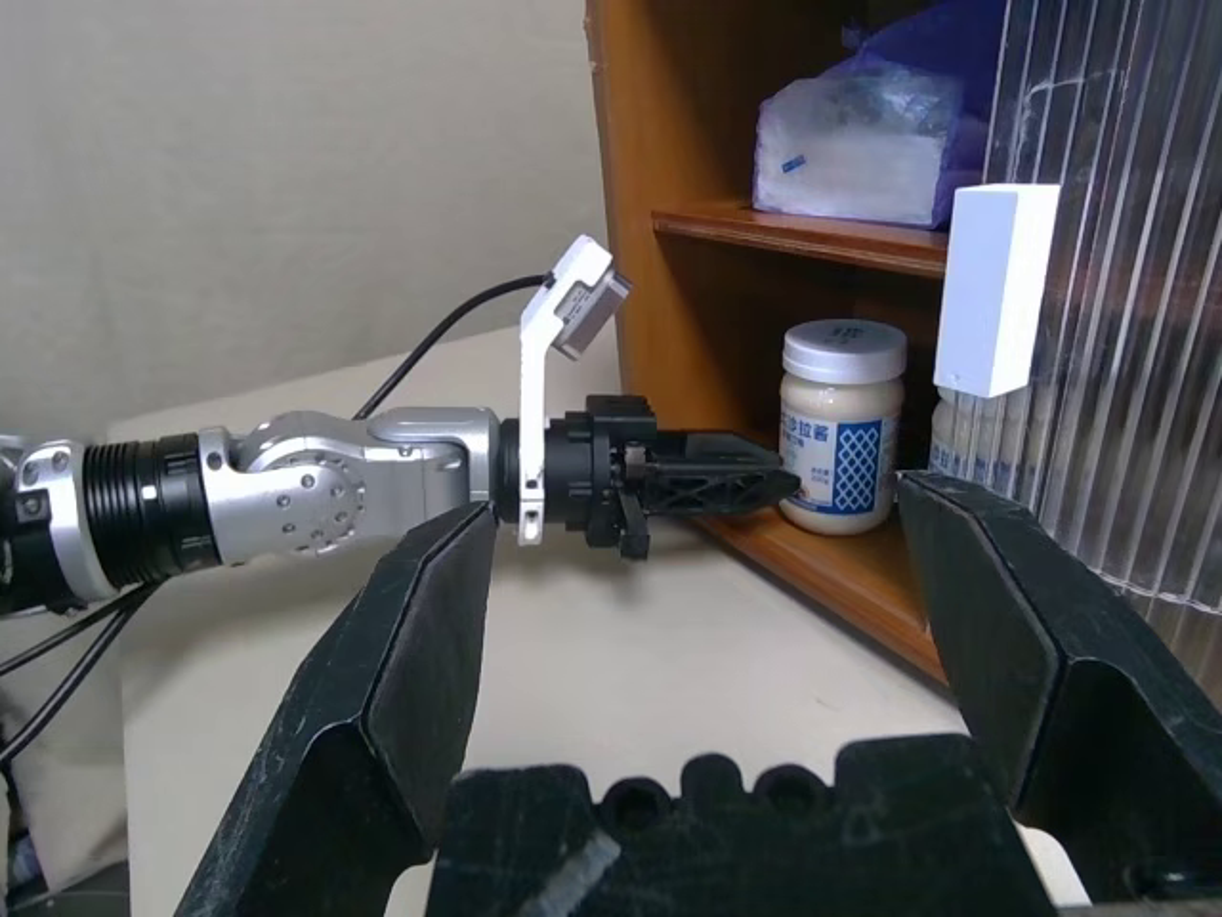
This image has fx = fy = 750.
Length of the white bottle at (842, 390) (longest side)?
about 0.098m
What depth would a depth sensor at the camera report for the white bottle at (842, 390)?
about 0.317m
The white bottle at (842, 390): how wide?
about 0.050m
